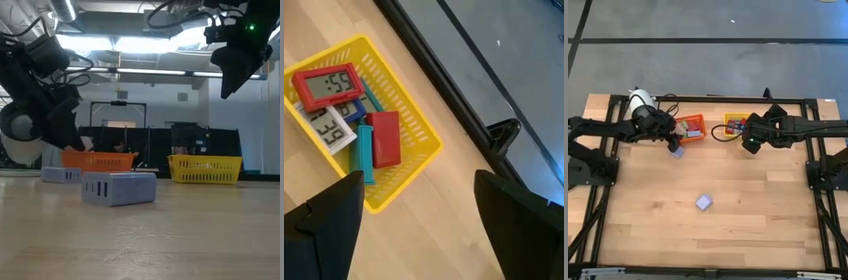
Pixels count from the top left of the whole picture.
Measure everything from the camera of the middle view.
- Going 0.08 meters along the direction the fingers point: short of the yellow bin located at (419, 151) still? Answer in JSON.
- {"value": true}
